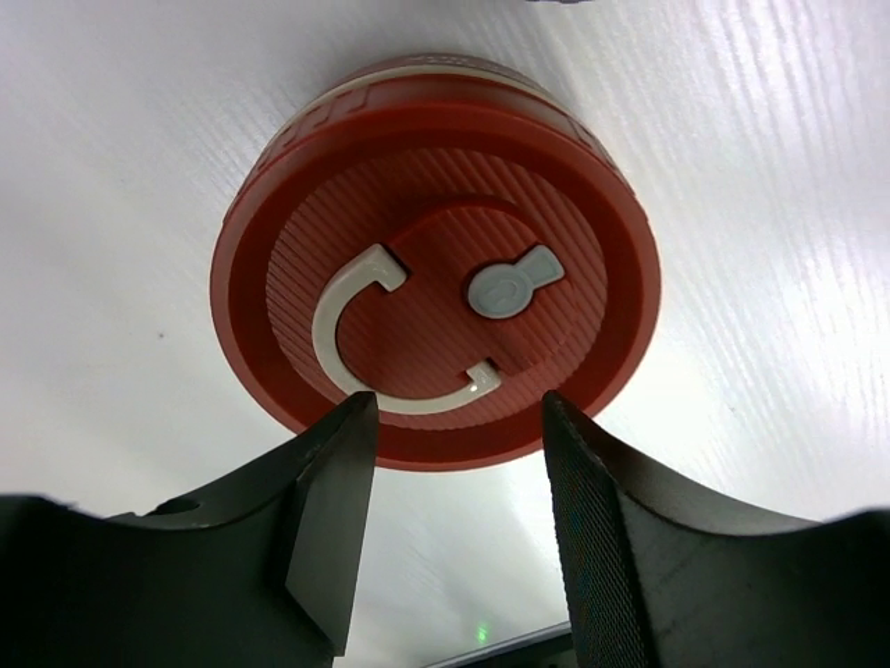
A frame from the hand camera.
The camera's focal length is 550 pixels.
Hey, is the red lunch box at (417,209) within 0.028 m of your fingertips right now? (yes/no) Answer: no
